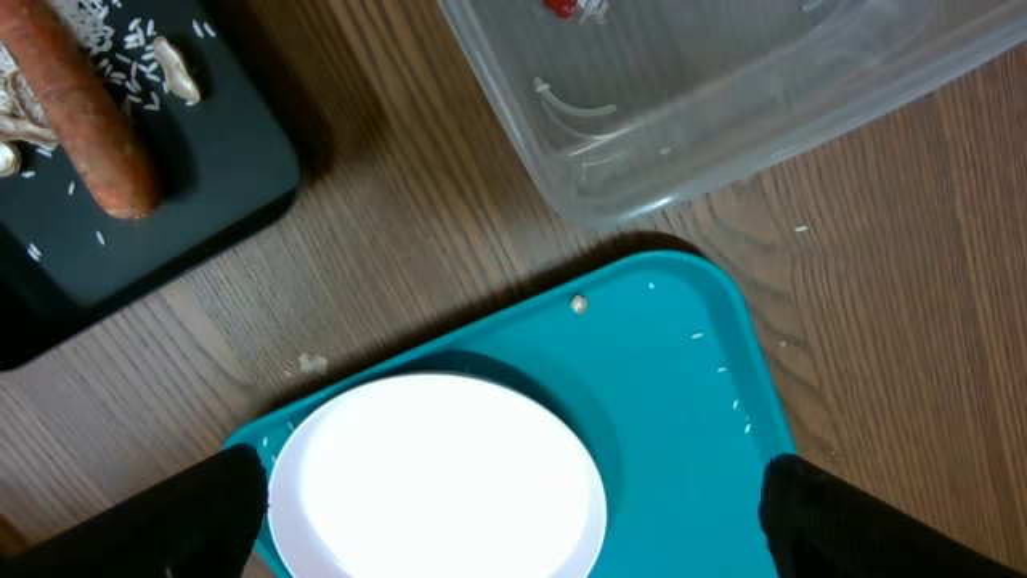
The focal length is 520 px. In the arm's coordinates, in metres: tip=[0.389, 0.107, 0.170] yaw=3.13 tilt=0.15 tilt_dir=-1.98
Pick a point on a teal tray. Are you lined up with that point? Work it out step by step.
Teal tray: at (644, 368)
Going straight down, the gripper lands at: (496, 247)
Offset right in the picture ≈ 0.081 m
Offset up in the picture ≈ -0.067 m
Picture right, in the arm's axes = (cos(yaw), sin(yaw)) = (cos(3.13), sin(3.13)) = (-1.000, 0.012)
Picture up, in the arm's axes = (-sin(yaw), cos(yaw)) = (-0.012, -1.000)
Move = offset right × picture right + offset up × picture up = 0.081 × (-1.000, 0.012) + (-0.067) × (-0.012, -1.000) = (-0.080, 0.068) m
New position = tip + move = (0.389, 0.107) + (-0.080, 0.068) = (0.309, 0.175) m
Distance to move = √((-0.080)² + 0.068²) = 0.105 m
Lined up (within 0.02 m)? 0.105 ≥ 0.02, so no
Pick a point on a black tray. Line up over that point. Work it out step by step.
Black tray: at (219, 145)
Going straight down, the gripper lands at: (496, 247)
Offset right in the picture ≈ -0.128 m
Offset up in the picture ≈ 0.050 m
Picture right, in the arm's axes = (cos(yaw), sin(yaw)) = (cos(3.13), sin(3.13)) = (-1.000, 0.012)
Picture up, in the arm's axes = (-sin(yaw), cos(yaw)) = (-0.012, -1.000)
Move = offset right × picture right + offset up × picture up = -0.128 × (-1.000, 0.012) + 0.050 × (-0.012, -1.000) = (0.127, -0.052) m
New position = tip + move = (0.389, 0.107) + (0.127, -0.052) = (0.516, 0.055) m
Distance to move = √(0.127² + (-0.052)²) = 0.137 m
Lined up already (within 0.02 m)? 0.137 ≥ 0.02, so no
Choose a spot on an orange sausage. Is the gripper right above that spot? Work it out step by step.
Orange sausage: at (101, 143)
Going straight down, the gripper lands at: (496, 247)
Offset right in the picture ≈ -0.165 m
Offset up in the picture ≈ 0.051 m
Picture right, in the arm's axes = (cos(yaw), sin(yaw)) = (cos(3.13), sin(3.13)) = (-1.000, 0.012)
Picture up, in the arm's axes = (-sin(yaw), cos(yaw)) = (-0.012, -1.000)
Move = offset right × picture right + offset up × picture up = -0.165 × (-1.000, 0.012) + 0.051 × (-0.012, -1.000) = (0.164, -0.053) m
New position = tip + move = (0.389, 0.107) + (0.164, -0.053) = (0.553, 0.054) m
Distance to move = √(0.164² + (-0.053)²) = 0.172 m
Lined up (within 0.02 m)? 0.172 ≥ 0.02, so no
